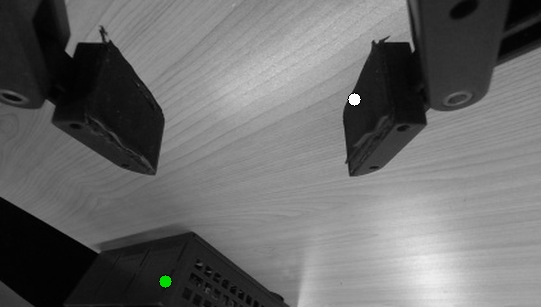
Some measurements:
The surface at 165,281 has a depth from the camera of 31.5 cm.
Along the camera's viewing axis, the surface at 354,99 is 9.3 cm out.
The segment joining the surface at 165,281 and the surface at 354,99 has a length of 31.3 cm.
